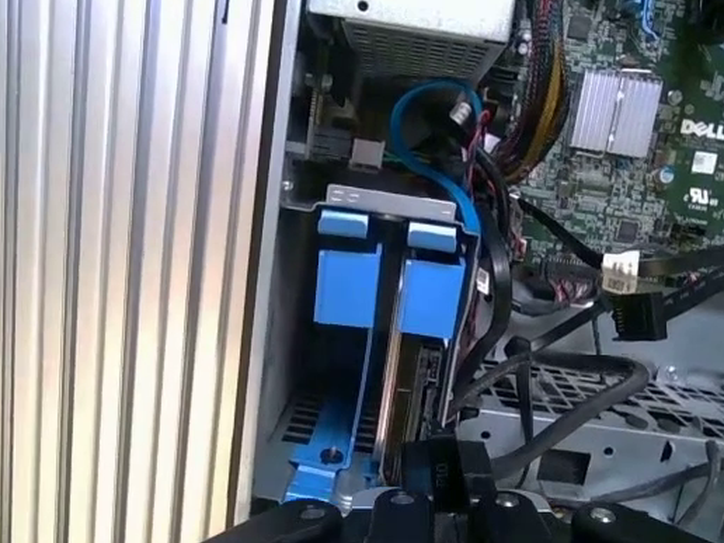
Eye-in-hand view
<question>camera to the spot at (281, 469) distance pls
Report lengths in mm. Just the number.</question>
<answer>225</answer>
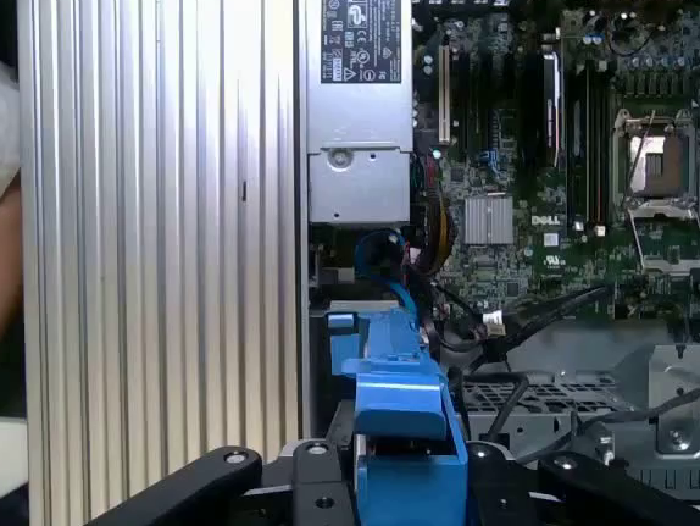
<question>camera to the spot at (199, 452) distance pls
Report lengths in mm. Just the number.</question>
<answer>470</answer>
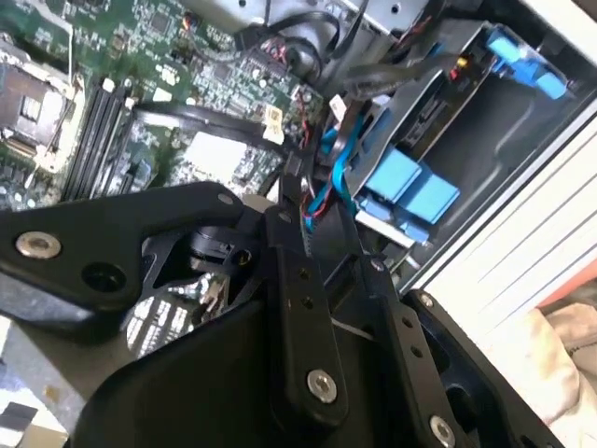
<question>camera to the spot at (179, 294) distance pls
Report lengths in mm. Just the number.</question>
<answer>423</answer>
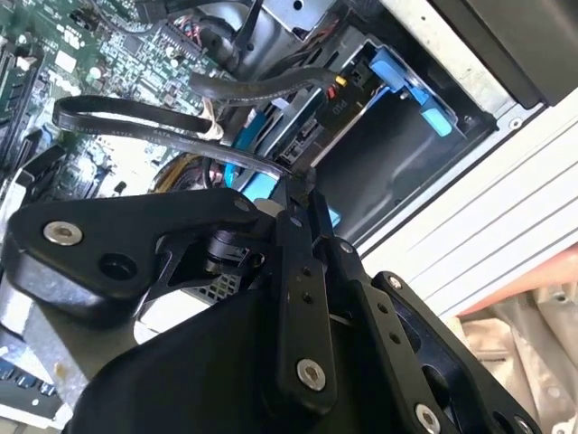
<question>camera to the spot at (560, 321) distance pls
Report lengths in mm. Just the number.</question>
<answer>609</answer>
